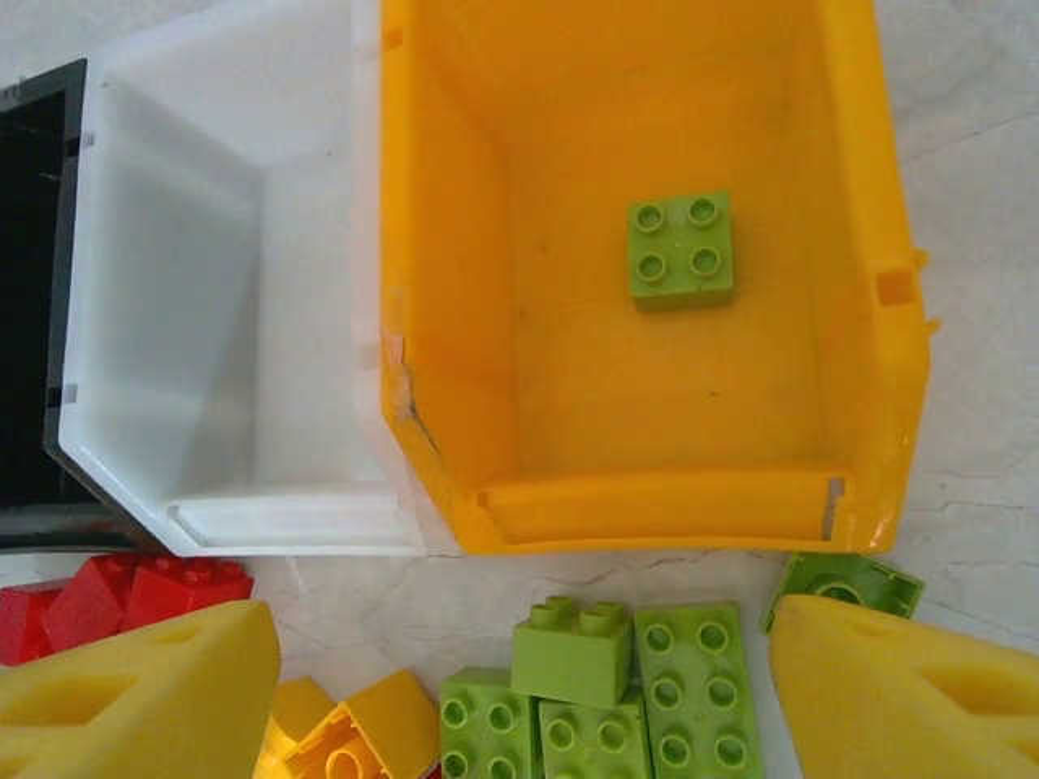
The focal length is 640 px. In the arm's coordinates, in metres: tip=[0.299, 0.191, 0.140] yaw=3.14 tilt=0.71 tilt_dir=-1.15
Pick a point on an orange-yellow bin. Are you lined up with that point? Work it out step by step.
Orange-yellow bin: at (650, 489)
Where the gripper would land if it went straight down: (652, 561)
Gap right in the picture ~ 0.008 m
Gap up in the picture ~ 0.023 m
Picture right, in the arm's axes = (cos(yaw), sin(yaw)) = (cos(3.14), sin(3.14)) = (-1.000, 0.002)
Picture up, in the arm's axes = (-sin(yaw), cos(yaw)) = (-0.002, -1.000)
Move = gap right * picture right + gap up * picture up = 0.008 * (-1.000, 0.002) + 0.023 * (-0.002, -1.000) = (-0.008, -0.023) m
New position = tip + move = (0.299, 0.191) + (-0.008, -0.023) = (0.291, 0.168) m
Length of the move = sqrt((-0.008)**2 + (-0.023)**2) = 0.024 m
Lined up (within 0.02 m)? 0.024 >= 0.02, so no
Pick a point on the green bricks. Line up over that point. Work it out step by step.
Green bricks: at (650, 690)
Where the gripper would land if it went straight down: (652, 561)
Gap right in the picture ~ 0.000 m
Gap up in the picture ~ -0.037 m
Picture right, in the arm's axes = (cos(yaw), sin(yaw)) = (cos(3.14), sin(3.14)) = (-1.000, 0.002)
Picture up, in the arm's axes = (-sin(yaw), cos(yaw)) = (-0.002, -1.000)
Move = gap right * picture right + gap up * picture up = 0.000 * (-1.000, 0.002) + (-0.037) * (-0.002, -1.000) = (0.000, 0.037) m
New position = tip + move = (0.299, 0.191) + (0.000, 0.037) = (0.299, 0.228) m
Length of the move = sqrt(0.000**2 + 0.037**2) = 0.037 m
Already lined up (within 0.02 m)? 0.037 >= 0.02, so no
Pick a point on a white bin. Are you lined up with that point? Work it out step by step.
White bin: at (213, 325)
Where the gripper would land if it went straight down: (652, 561)
Gap right in the picture ~ -0.165 m
Gap up in the picture ~ 0.093 m
Picture right, in the arm's axes = (cos(yaw), sin(yaw)) = (cos(3.14), sin(3.14)) = (-1.000, 0.002)
Picture up, in the arm's axes = (-sin(yaw), cos(yaw)) = (-0.002, -1.000)
Move = gap right * picture right + gap up * picture up = -0.165 * (-1.000, 0.002) + 0.093 * (-0.002, -1.000) = (0.165, -0.093) m
New position = tip + move = (0.299, 0.191) + (0.165, -0.093) = (0.464, 0.098) m
Length of the move = sqrt(0.165**2 + (-0.093)**2) = 0.189 m
Lined up (within 0.02 m)? 0.189 >= 0.02, so no
